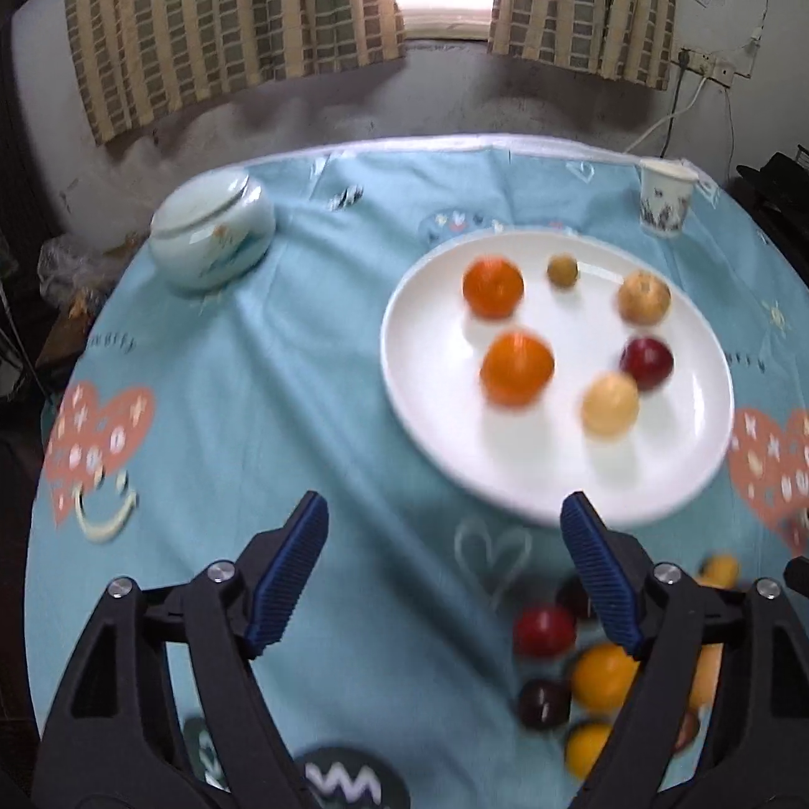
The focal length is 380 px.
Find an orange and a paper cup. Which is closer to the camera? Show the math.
Orange: at (517, 369), depth ≈ 21.3 cm
Paper cup: at (666, 183), depth ≈ 31.2 cm
Comparison: 21.3 < 31.2
Closer to the camera: orange
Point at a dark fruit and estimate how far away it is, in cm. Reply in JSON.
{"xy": [648, 361], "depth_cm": 22.5}
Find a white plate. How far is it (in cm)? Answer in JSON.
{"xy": [528, 459], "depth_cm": 22.1}
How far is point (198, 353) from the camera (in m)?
0.266
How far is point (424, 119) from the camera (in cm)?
80.5
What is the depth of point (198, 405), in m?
0.241
